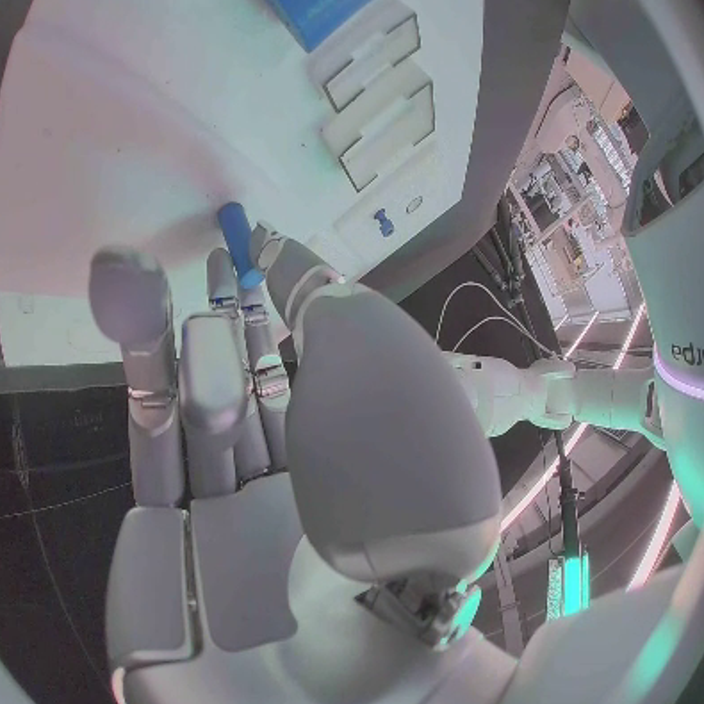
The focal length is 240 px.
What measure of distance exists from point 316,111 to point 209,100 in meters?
0.059

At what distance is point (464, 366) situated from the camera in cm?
35.7

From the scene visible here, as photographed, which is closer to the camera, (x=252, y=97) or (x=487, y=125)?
(x=252, y=97)

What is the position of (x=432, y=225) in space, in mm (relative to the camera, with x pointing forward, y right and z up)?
(346, 129, 154)

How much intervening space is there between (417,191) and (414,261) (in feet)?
0.774

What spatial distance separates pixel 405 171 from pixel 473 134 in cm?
9.2

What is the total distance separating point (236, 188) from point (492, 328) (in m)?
0.794

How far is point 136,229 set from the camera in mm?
92

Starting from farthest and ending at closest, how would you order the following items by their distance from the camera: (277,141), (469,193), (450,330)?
(450,330)
(469,193)
(277,141)

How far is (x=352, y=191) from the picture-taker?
7.05 inches

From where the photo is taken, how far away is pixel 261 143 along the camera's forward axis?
103mm

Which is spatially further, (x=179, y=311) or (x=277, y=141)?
(x=179, y=311)

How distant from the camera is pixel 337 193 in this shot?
6.78 inches

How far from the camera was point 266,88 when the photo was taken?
7.9 centimetres

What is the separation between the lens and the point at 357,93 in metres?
0.094

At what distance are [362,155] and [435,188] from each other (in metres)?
0.160

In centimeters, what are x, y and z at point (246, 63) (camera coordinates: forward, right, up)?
(6.4, -4.0, 9.8)

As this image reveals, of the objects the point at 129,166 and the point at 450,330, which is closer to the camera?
the point at 129,166

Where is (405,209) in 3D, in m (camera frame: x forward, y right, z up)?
(0.247, 0.063, 0.125)

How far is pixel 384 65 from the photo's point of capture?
86 mm

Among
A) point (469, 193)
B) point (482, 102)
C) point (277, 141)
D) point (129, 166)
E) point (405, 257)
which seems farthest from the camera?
point (405, 257)

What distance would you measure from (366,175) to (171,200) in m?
0.122

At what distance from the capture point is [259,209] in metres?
0.142
